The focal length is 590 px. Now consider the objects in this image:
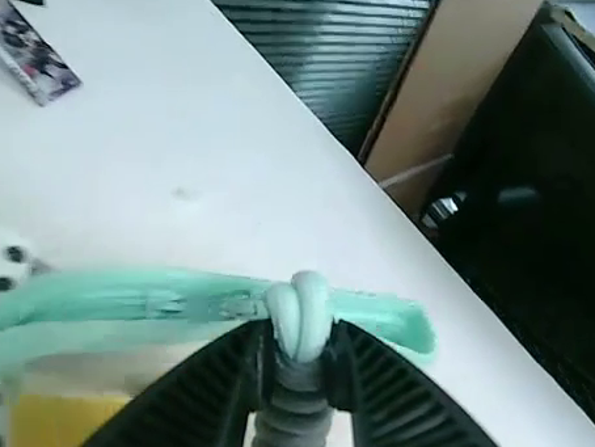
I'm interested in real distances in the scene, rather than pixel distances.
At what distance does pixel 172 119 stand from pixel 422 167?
1.018 metres

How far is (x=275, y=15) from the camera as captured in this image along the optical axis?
945mm

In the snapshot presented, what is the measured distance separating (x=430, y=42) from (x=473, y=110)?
39.3cm

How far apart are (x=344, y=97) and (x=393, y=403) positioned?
1136 mm

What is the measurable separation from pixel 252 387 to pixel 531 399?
1.373 ft

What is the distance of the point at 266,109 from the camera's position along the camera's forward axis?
601 mm

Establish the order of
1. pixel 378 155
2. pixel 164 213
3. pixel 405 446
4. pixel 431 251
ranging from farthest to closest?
1. pixel 378 155
2. pixel 431 251
3. pixel 164 213
4. pixel 405 446

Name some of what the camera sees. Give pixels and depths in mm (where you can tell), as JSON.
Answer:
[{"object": "mint knot", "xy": [302, 310], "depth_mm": 136}, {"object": "small printed tag", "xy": [17, 43], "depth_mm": 484}, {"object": "pouch", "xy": [157, 295]}]

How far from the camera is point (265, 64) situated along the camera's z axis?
65.6 centimetres

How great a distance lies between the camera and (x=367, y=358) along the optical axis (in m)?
0.119

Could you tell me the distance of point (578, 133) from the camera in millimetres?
513

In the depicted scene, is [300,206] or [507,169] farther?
[507,169]

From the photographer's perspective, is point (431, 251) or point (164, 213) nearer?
point (164, 213)

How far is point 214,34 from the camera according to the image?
2.156 ft

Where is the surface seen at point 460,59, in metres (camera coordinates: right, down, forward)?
(0.333, -0.334, 1.201)

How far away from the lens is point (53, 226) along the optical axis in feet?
1.334

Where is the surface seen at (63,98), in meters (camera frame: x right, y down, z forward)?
(-0.190, -0.101, 0.495)

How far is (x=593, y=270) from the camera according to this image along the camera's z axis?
57.4 centimetres
